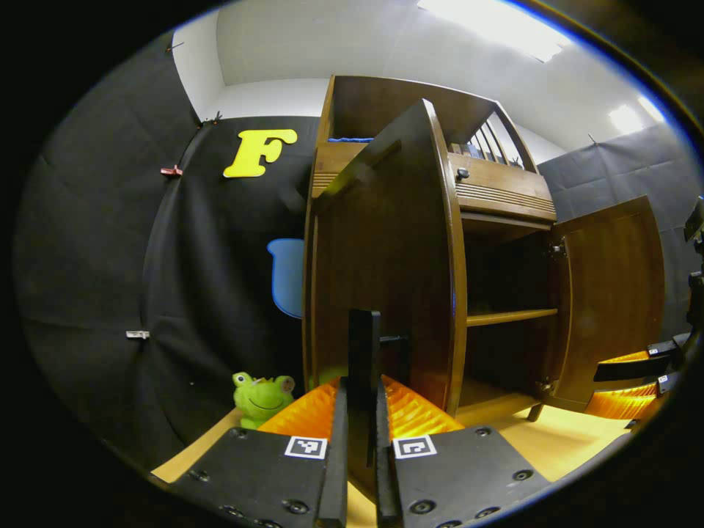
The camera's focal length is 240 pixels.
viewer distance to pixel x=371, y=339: 11 cm
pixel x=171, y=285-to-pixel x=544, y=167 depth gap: 32 cm
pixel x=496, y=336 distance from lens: 63 cm
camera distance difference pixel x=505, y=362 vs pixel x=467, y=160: 13 cm
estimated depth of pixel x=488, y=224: 43 cm
